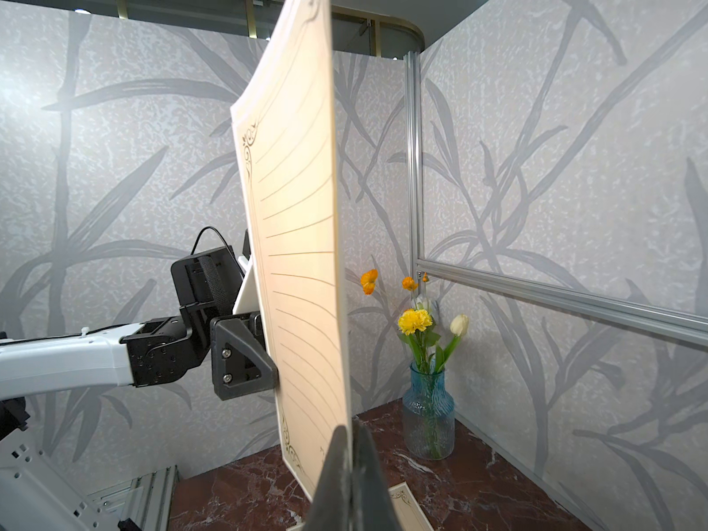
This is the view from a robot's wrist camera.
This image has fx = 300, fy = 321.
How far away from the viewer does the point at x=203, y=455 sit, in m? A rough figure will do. 0.76 meters, roughly.
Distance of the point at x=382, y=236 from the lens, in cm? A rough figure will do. Roughly 88 centimeters.
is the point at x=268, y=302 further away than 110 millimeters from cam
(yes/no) Yes.
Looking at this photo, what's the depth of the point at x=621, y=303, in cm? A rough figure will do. Roughly 46 centimeters.
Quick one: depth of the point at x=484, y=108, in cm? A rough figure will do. That's 67 centimeters.
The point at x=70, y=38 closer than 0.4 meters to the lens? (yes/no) No.
